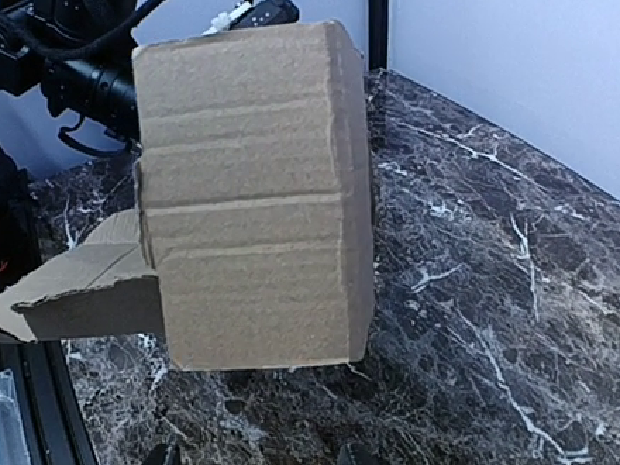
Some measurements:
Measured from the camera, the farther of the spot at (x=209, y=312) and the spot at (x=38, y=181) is the spot at (x=38, y=181).
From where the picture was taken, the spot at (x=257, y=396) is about 15.7 in away.
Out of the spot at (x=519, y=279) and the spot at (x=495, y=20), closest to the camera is the spot at (x=519, y=279).
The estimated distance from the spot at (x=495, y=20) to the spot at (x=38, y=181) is 31.4 in.
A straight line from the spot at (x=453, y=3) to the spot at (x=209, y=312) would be 32.0 in long.
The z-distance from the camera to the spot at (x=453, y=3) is 29.8 in.
